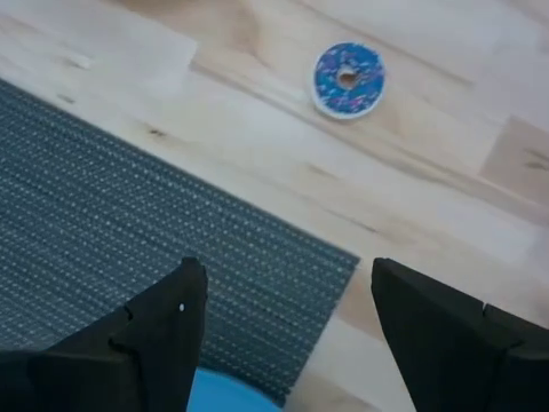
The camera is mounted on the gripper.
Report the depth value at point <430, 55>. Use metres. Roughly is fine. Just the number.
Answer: 0.25
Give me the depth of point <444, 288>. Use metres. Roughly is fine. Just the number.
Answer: 0.09
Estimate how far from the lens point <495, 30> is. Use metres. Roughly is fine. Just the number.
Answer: 0.25
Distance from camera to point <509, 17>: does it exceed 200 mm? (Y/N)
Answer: Y.
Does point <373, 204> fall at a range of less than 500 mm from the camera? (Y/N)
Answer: Y.
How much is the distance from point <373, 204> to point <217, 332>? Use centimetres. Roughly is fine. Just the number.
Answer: 14
